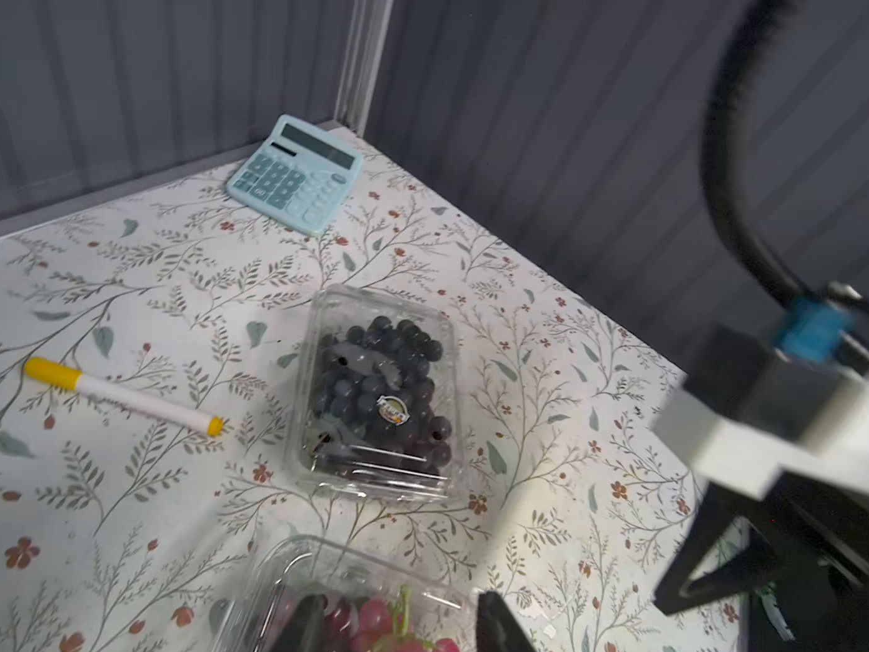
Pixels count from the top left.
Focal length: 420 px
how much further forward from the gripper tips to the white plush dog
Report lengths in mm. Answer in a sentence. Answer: I'd need a view that shows the white plush dog, and this one doesn't.
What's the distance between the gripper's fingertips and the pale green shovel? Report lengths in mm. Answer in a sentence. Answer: I can't tell, because I don't see any pale green shovel.
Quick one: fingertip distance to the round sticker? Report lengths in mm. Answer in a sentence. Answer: The round sticker sits 211 mm from the gripper's fingertips.
